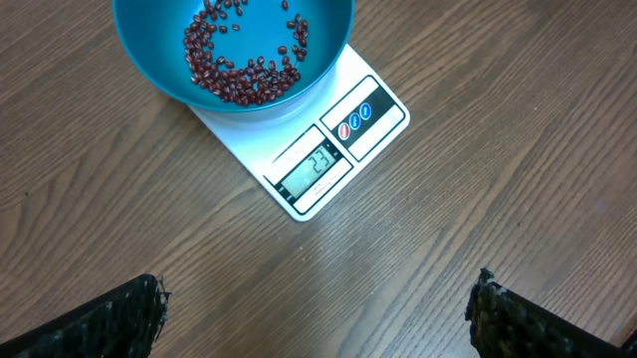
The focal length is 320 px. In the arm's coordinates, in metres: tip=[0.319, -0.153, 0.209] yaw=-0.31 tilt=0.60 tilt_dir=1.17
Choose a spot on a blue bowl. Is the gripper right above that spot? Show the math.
Blue bowl: at (151, 21)
Going straight down, the gripper lands at: (305, 246)
Gap right in the picture ≈ -0.124 m
Gap up in the picture ≈ 0.178 m
Picture right, in the arm's axes = (cos(yaw), sin(yaw)) = (cos(-0.31), sin(-0.31)) = (0.952, -0.305)
Picture up, in the arm's axes = (-sin(yaw), cos(yaw)) = (0.305, 0.952)
Move = gap right * picture right + gap up * picture up = -0.124 * (0.952, -0.305) + 0.178 * (0.305, 0.952) = (-0.064, 0.207) m
New position = tip + move = (0.319, -0.153) + (-0.064, 0.207) = (0.255, 0.054) m
Length of the move = sqrt((-0.064)^2 + 0.207^2) = 0.217 m
Lined up (within 0.02 m)? 0.217 >= 0.02, so no
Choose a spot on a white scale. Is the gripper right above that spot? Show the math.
White scale: at (304, 149)
Going straight down, the gripper lands at: (305, 246)
Gap right in the picture ≈ -0.002 m
Gap up in the picture ≈ 0.090 m
Picture right, in the arm's axes = (cos(yaw), sin(yaw)) = (cos(-0.31), sin(-0.31)) = (0.952, -0.305)
Picture up, in the arm's axes = (-sin(yaw), cos(yaw)) = (0.305, 0.952)
Move = gap right * picture right + gap up * picture up = -0.002 * (0.952, -0.305) + 0.090 * (0.305, 0.952) = (0.026, 0.086) m
New position = tip + move = (0.319, -0.153) + (0.026, 0.086) = (0.345, -0.067) m
Length of the move = sqrt(0.026^2 + 0.086^2) = 0.090 m
Lined up (within 0.02 m)? 0.090 >= 0.02, so no
